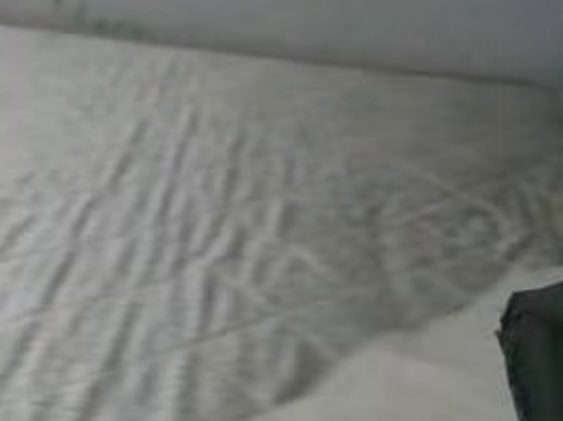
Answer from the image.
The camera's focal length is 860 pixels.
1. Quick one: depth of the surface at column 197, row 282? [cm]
81.6 centimeters
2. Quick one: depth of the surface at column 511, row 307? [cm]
10.8 centimeters
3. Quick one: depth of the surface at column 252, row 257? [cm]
86.9 centimeters
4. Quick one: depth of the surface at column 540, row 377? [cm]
10.0 centimeters
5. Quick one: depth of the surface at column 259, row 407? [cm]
67.6 centimeters
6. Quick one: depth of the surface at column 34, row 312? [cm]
73.6 centimeters
